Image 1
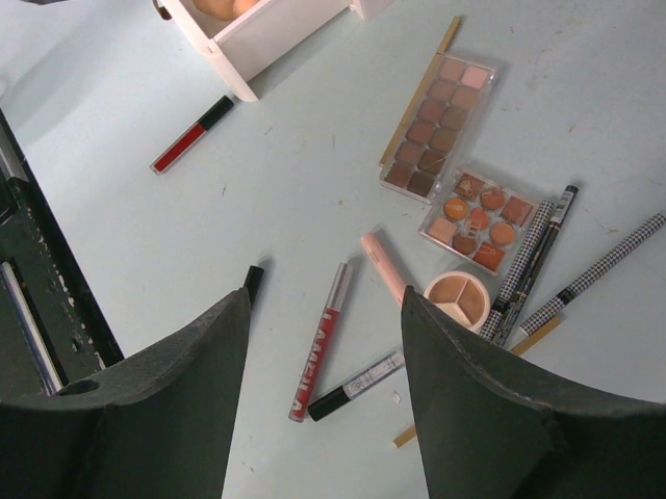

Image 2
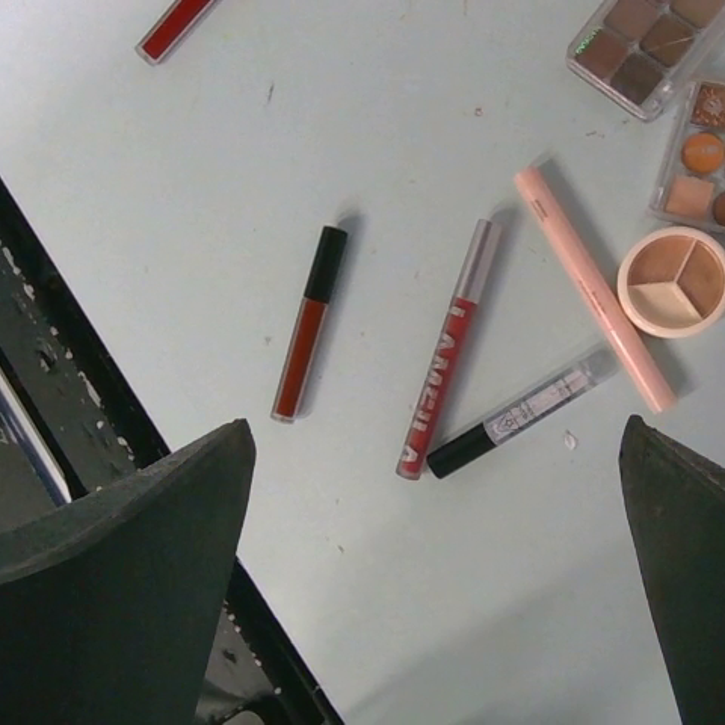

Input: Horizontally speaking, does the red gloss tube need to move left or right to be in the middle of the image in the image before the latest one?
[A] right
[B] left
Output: A
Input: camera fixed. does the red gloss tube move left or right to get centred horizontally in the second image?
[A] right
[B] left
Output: B
